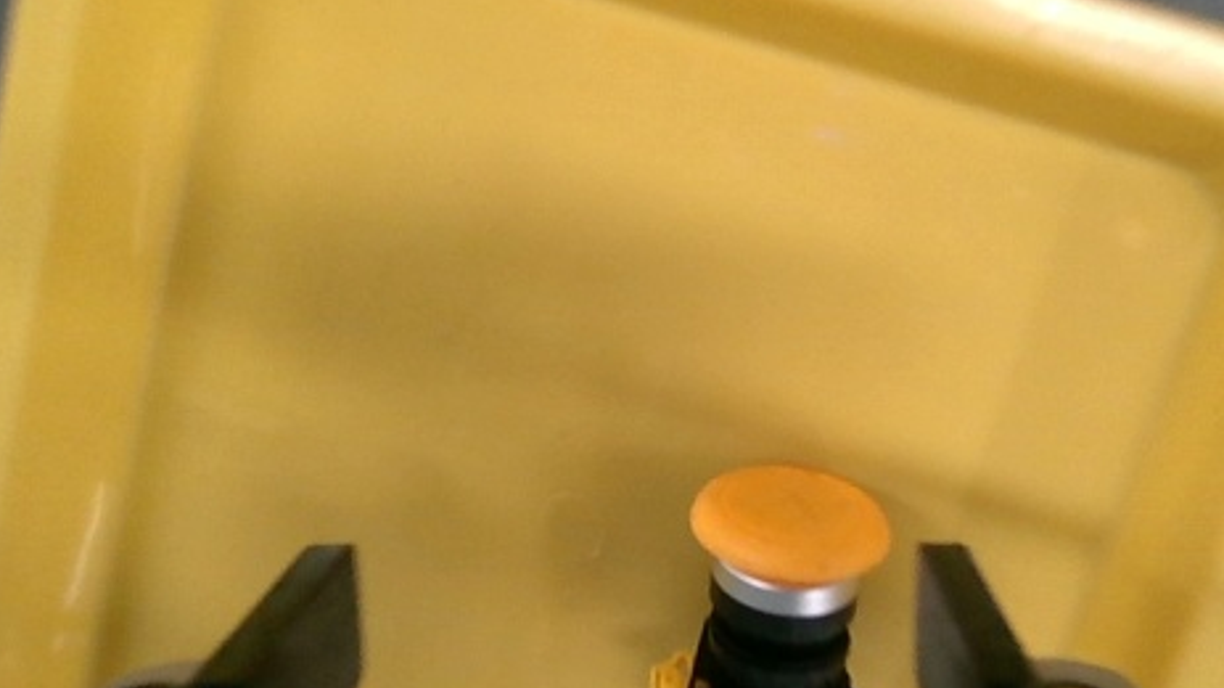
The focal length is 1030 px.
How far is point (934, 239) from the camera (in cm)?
20.8
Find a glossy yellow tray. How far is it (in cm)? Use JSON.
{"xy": [469, 183], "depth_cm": 22.2}
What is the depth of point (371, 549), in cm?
23.7
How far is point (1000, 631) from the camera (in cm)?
12.4
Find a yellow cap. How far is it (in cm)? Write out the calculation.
Location: (786, 525)
Edge pixels: (691, 526), (886, 526)
Size in the image = 886 - 691 = 195 px
Actual size ≈ 3.8 cm
Distance from the camera = focal length · actual size / size in the image = 1030 · 3.8 / 195 = 20.1 cm
